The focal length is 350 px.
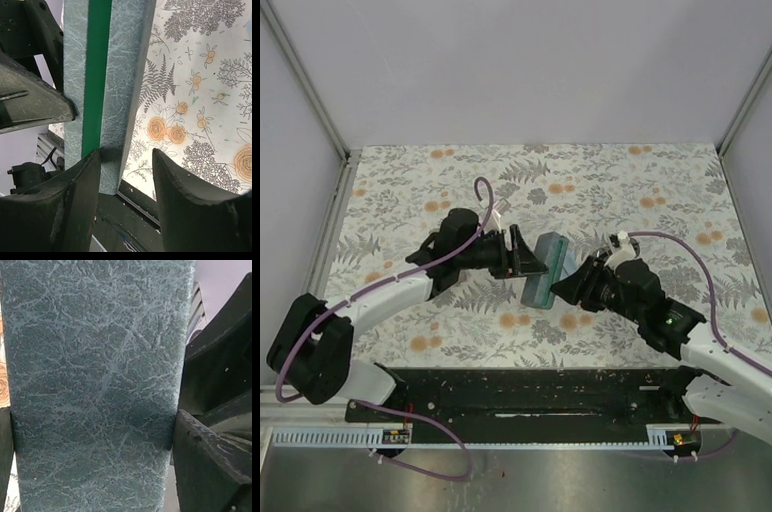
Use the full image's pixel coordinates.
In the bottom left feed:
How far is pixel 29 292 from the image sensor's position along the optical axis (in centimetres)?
11.1

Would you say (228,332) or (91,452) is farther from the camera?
(228,332)

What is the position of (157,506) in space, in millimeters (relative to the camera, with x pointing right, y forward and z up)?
(14, 159, -54)

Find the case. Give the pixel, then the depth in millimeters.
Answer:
[95, 351], 123 millimeters

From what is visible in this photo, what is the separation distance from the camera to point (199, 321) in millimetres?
760

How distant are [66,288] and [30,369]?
0.106 ft

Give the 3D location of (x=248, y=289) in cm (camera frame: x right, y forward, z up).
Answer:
(7.6, 22.0, 6.0)

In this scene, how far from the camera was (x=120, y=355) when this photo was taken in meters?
0.124

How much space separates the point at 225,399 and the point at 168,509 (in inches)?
16.28

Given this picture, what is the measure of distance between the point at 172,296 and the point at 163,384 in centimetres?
3.3

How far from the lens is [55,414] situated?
0.433 ft

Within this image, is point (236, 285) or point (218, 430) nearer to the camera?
point (218, 430)

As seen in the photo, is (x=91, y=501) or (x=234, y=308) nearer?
(x=91, y=501)

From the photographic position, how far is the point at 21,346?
0.119 meters

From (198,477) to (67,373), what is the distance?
57 mm

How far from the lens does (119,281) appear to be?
0.112 metres

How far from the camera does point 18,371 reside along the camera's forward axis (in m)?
0.123

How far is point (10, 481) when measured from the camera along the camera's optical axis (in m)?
0.322
